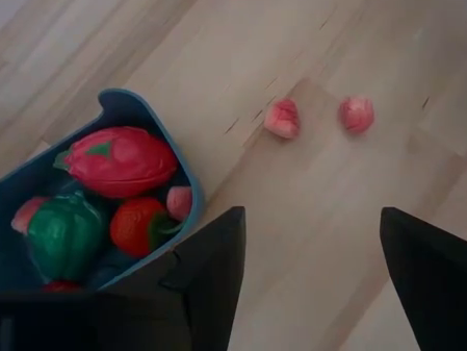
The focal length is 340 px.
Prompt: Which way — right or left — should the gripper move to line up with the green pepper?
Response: left

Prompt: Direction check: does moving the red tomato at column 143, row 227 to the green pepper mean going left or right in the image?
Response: left

